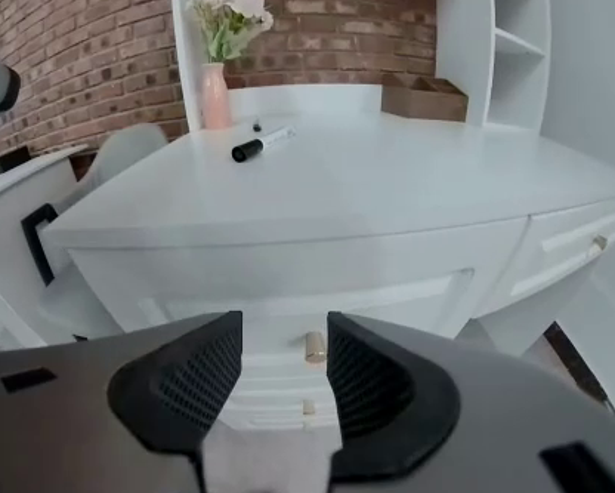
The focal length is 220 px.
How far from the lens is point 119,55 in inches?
16.04

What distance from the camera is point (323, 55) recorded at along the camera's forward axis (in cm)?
54.7

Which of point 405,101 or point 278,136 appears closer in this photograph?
point 278,136

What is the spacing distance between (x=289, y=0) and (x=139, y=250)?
2.595ft

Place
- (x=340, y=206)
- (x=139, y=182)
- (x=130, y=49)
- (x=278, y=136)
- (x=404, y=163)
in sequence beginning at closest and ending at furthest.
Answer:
1. (x=340, y=206)
2. (x=139, y=182)
3. (x=404, y=163)
4. (x=278, y=136)
5. (x=130, y=49)

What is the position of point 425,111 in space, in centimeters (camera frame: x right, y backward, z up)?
(31.1, -47.7, 32.6)

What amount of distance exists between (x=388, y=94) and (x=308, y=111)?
0.24m

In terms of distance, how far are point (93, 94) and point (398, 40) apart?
43.41 inches

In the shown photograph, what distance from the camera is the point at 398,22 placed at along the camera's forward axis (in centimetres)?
49.5

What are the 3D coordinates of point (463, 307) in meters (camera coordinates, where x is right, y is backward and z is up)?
(0.169, -0.225, -0.071)

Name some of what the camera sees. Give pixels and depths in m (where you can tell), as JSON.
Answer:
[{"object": "small pale knob", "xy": [315, 345], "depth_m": 0.191}, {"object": "bar handle", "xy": [599, 243]}]

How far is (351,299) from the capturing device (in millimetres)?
181

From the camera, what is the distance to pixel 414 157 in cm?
22.3

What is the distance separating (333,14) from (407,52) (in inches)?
11.26

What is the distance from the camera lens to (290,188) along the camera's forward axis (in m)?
0.16

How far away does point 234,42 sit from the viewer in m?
0.29

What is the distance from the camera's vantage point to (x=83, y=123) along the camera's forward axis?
51.2 cm

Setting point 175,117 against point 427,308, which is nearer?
point 427,308
